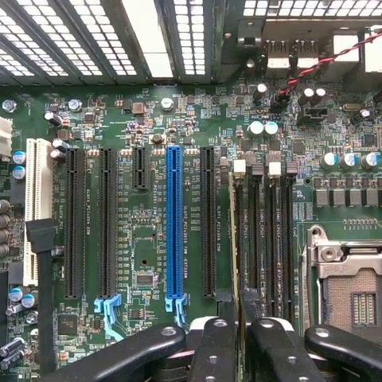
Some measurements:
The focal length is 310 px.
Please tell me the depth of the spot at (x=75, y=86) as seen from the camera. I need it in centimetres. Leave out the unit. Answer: 20.8
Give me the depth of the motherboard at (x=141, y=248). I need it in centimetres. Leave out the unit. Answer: 19.8
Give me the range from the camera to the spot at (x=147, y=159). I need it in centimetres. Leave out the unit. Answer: 19.4
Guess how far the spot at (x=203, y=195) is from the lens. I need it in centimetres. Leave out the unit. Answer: 19.1
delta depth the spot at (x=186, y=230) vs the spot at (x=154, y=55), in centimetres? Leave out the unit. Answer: 2.7
